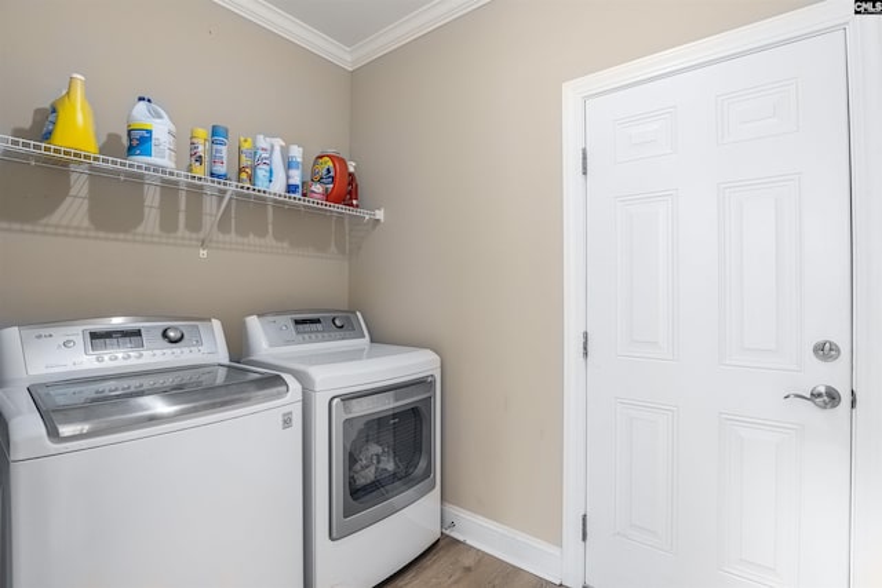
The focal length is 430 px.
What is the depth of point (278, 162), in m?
2.082
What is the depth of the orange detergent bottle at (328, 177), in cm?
228.3
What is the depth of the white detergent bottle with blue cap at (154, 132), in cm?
157.1
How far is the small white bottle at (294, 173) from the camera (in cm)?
214.1
